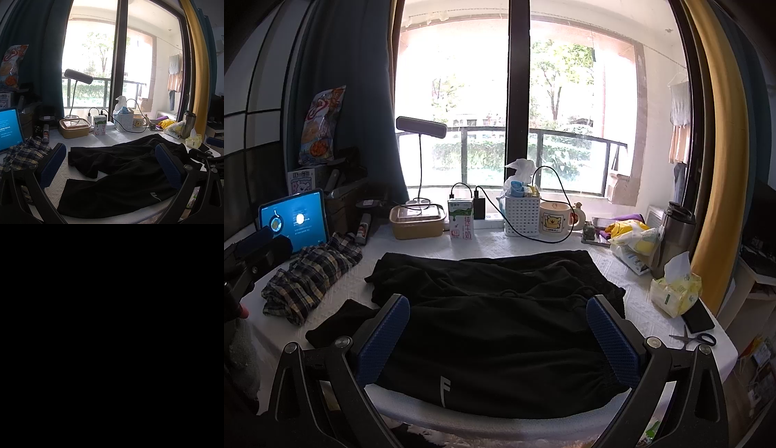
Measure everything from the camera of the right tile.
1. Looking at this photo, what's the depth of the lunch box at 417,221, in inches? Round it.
about 22 in
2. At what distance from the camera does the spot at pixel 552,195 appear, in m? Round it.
about 2.23 m
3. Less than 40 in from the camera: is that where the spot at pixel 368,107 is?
yes
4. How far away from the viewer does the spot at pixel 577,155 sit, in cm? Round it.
about 211 cm
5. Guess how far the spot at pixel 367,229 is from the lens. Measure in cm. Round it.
about 53 cm
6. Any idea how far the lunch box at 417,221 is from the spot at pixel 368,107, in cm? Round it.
about 40 cm
